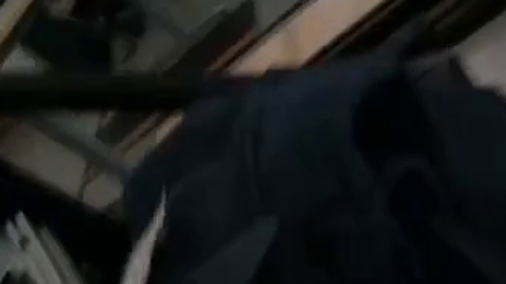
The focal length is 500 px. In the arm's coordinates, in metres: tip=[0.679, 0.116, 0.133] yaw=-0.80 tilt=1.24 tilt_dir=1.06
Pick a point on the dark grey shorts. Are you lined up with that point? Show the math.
Dark grey shorts: pixel (348, 202)
Going straight down, the gripper lands at: (359, 241)
Error right in the image ≈ 0.001 m
Error up in the image ≈ 0.008 m
Image right, in the arm's axes = (cos(yaw), sin(yaw)) = (cos(-0.80), sin(-0.80)) = (0.697, -0.717)
Image up, in the arm's axes = (-sin(yaw), cos(yaw)) = (0.717, 0.697)
Move = error right × image right + error up × image up = 0.001 × (0.697, -0.717) + 0.008 × (0.717, 0.697) = (0.006, 0.005) m
New position = tip + move = (0.679, 0.116) + (0.006, 0.005) = (0.685, 0.121) m
Length of the move = √(0.006² + 0.005²) = 0.008 m
Lined up (within 0.02 m)? 0.008 < 0.02, so yes
